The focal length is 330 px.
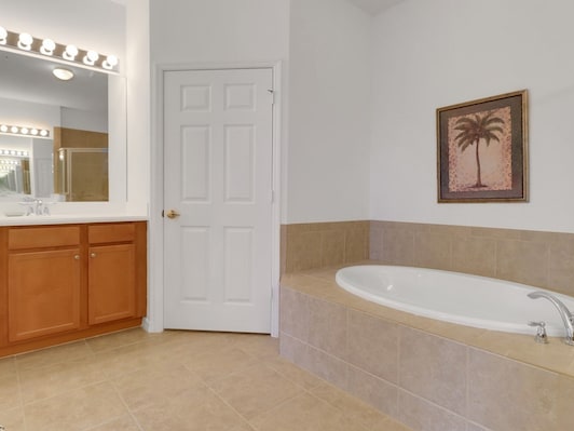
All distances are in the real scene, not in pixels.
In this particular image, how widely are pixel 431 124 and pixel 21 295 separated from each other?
3081 millimetres

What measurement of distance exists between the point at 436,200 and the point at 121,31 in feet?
9.90

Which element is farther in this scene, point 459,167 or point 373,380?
point 459,167

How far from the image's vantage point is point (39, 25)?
8.07 ft

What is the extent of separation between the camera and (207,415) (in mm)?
1500

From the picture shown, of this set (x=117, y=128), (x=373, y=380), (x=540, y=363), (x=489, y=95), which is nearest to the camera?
(x=540, y=363)

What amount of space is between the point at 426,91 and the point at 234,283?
2100mm

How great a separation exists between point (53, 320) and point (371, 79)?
10.1 ft

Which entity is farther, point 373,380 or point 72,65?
point 72,65

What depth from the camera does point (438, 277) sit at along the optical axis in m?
2.29

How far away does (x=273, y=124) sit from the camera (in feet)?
7.81

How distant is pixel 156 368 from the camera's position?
190 cm

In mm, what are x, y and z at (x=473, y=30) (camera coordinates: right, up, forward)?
(1283, 1278, 2298)

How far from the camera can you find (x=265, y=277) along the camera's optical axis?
2.45 m

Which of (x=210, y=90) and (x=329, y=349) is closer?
(x=329, y=349)

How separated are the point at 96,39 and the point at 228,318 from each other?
2588 mm

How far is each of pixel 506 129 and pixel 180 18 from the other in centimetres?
238

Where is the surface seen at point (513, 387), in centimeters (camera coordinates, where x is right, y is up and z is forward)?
(77, -59, 115)

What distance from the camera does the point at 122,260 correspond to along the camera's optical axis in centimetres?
238

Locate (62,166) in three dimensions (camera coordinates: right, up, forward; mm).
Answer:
(-1815, 391, 2553)

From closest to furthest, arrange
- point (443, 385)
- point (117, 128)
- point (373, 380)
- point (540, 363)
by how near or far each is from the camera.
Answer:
point (540, 363), point (443, 385), point (373, 380), point (117, 128)

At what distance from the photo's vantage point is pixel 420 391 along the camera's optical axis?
1413mm

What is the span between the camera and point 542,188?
2.03 metres
